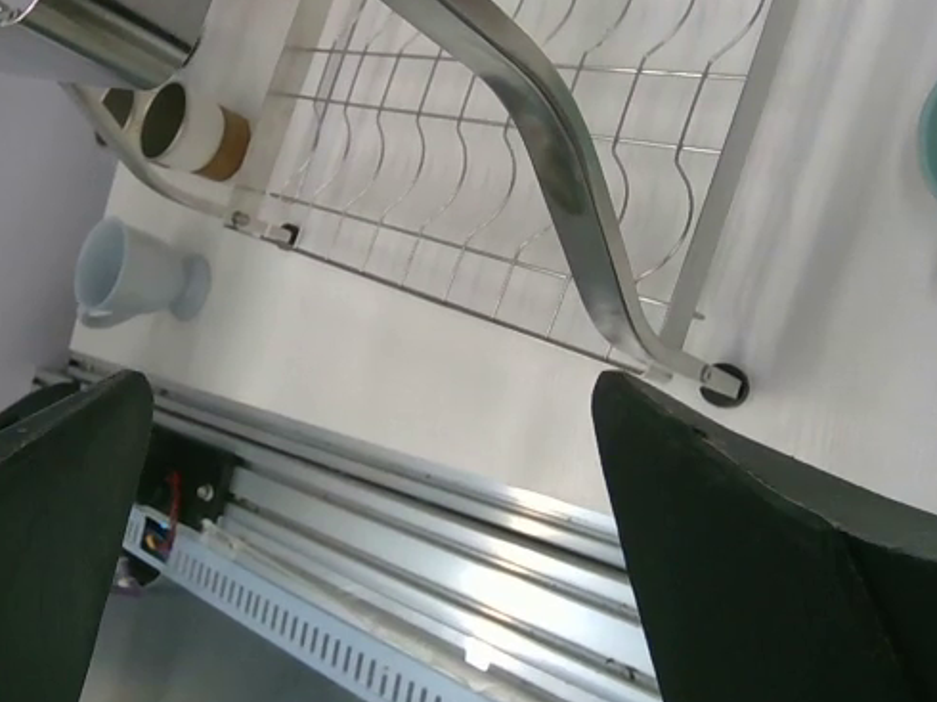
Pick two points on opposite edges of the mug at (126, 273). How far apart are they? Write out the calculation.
Actual size ≈ 12.1 cm
Edge pixels: (75, 273), (209, 273)
Size in pixels = 209 − 75 = 134 px
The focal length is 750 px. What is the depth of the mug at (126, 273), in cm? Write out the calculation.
Depth = focal length × actual size ÷ size in pixels = 750 × 12.1 ÷ 134 = 67.7 cm
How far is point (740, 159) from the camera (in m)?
0.41
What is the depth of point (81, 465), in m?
0.11
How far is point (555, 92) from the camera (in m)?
0.21
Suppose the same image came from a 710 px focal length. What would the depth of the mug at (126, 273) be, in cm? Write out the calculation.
Depth = focal length × actual size ÷ size in pixels = 710 × 12.1 ÷ 134 = 64.1 cm
